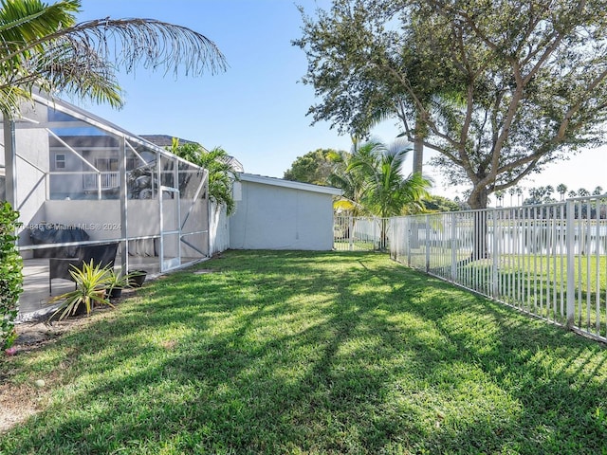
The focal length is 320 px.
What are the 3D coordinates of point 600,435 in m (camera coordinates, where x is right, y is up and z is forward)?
(1.97, -1.38, 2.14)

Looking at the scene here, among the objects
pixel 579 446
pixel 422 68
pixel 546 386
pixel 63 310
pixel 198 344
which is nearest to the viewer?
pixel 579 446

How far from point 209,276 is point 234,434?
5.95m

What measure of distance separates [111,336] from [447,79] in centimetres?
1201

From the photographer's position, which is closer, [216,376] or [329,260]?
[216,376]

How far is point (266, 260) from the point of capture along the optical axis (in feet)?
36.2

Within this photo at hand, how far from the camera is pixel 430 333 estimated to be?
404 centimetres

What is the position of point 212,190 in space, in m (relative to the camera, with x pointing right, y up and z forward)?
(-3.38, 1.40, 12.08)

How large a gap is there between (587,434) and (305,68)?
478 inches

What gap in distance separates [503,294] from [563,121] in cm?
733

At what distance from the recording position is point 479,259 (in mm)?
6266

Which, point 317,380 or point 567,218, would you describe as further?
point 567,218

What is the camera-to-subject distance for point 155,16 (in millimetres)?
3846

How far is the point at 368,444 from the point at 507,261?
446 centimetres

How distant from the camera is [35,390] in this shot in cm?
277

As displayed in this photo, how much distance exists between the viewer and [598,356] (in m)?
3.28

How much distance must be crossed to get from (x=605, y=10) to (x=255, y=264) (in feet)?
35.6

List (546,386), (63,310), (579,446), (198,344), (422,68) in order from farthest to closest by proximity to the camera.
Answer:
(422,68) → (63,310) → (198,344) → (546,386) → (579,446)

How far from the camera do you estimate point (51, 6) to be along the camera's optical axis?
3.32 metres

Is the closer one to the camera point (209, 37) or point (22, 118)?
point (209, 37)

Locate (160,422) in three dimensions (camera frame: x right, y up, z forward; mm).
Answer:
(-1015, -1386, 2299)

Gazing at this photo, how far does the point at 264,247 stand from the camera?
50.1 ft

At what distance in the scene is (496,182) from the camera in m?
13.1
